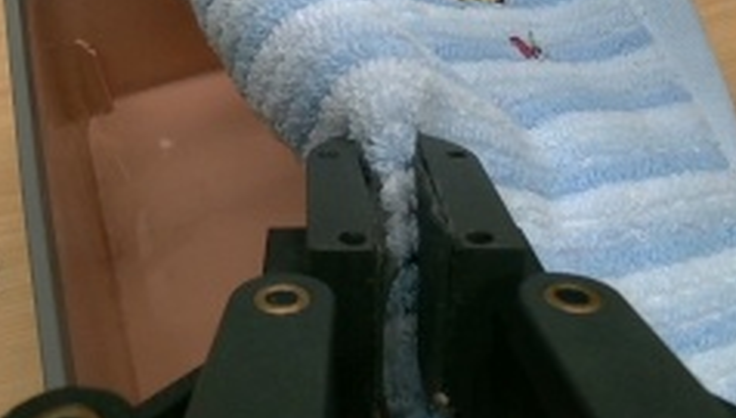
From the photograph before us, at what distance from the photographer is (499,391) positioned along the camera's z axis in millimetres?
82

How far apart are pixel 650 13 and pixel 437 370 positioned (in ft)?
0.426

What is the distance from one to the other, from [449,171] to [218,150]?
215 mm

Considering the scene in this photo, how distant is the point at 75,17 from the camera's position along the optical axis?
0.263 meters

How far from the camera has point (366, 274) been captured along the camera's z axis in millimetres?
79

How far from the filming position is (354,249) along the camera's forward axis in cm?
7.8

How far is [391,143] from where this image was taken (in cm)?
10.6

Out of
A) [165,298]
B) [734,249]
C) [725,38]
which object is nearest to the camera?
[734,249]

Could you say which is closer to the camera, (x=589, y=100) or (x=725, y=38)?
(x=589, y=100)

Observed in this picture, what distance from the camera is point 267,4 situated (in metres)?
0.119

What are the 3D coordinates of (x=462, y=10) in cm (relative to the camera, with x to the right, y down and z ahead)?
(2.4, -5.0, 16.9)

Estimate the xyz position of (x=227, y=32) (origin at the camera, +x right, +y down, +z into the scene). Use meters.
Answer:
(-0.027, -0.034, 0.124)

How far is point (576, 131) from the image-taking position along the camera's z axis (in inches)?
6.25

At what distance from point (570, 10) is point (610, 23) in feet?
0.035

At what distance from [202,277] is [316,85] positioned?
0.528 ft

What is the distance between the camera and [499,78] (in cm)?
16.0

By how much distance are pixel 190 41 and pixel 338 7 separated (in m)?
0.207

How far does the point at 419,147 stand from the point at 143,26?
22.4 centimetres

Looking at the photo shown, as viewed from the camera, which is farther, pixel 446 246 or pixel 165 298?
pixel 165 298

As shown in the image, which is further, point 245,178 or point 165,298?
point 245,178

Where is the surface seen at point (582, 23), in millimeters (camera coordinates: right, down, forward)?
(55, -48, 173)

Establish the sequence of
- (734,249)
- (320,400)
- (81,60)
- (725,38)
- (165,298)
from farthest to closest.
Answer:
(725,38)
(81,60)
(165,298)
(734,249)
(320,400)

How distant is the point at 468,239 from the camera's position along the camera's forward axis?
81 mm
